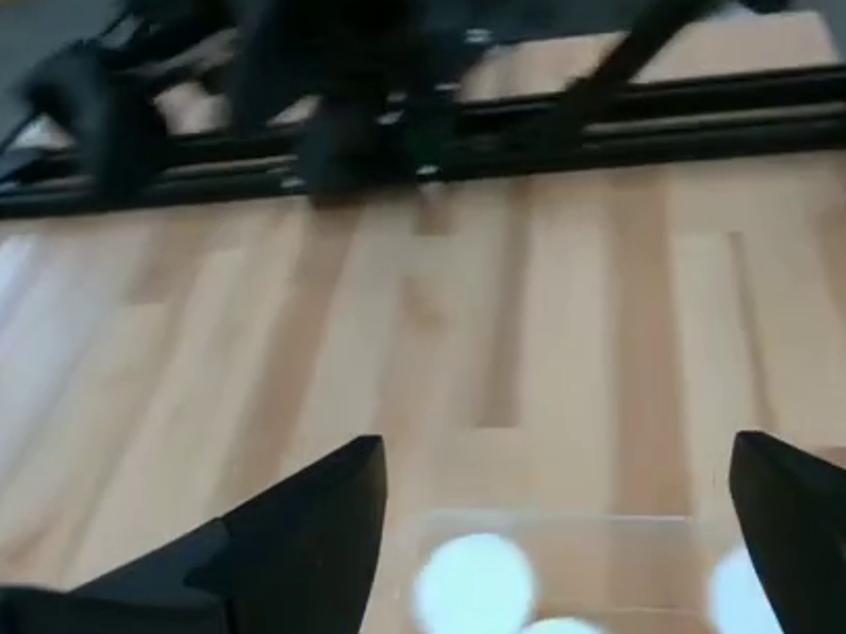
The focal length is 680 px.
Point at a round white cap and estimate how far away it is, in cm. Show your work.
Position in the image: (479, 578)
Endpoints: (414, 594), (535, 594)
Apparent size = 535 − 414 = 121 px
Actual size ≈ 4.5 cm
Distance from the camera = focal length × actual size / apparent size = 680 × 4.5 / 121 = 25.3 cm
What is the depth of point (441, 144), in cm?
50.6
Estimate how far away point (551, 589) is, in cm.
31.5
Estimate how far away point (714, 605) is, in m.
0.23
